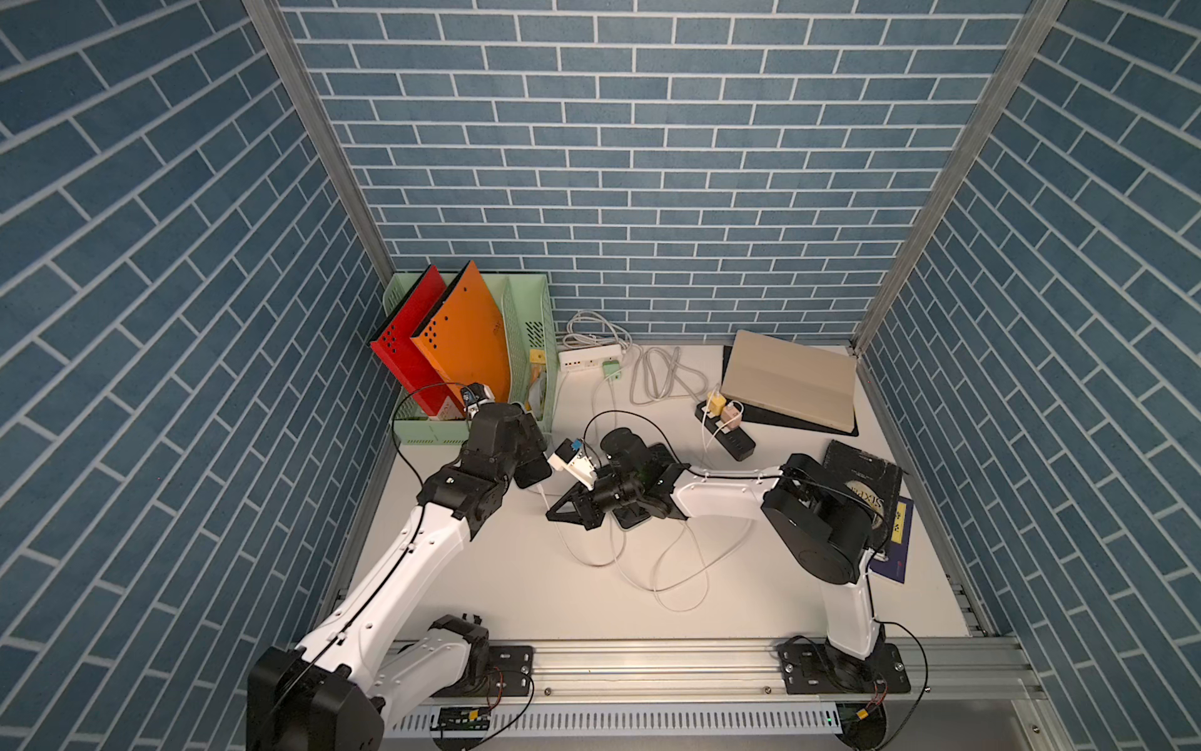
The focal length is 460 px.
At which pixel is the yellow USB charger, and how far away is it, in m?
(715, 402), 1.025 m
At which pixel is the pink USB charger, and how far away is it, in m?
(731, 415), 1.000 m
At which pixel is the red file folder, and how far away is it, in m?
(394, 346), 0.843 m
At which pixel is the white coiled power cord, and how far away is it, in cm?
(654, 371), 117.9 cm
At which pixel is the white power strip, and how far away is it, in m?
(585, 359), 1.149 m
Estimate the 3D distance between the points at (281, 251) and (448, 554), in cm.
59.2
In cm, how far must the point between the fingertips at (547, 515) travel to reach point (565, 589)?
14.0
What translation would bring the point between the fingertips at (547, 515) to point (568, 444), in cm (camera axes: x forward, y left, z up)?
-3.3, -4.3, 13.1
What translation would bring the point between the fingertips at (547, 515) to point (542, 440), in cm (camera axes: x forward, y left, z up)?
-7.6, -0.6, 14.4
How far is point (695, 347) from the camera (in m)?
1.231
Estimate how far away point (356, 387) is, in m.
0.973
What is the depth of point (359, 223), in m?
0.969
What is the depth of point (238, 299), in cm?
66.2
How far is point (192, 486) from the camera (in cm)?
59.8
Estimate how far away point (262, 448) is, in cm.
70.9
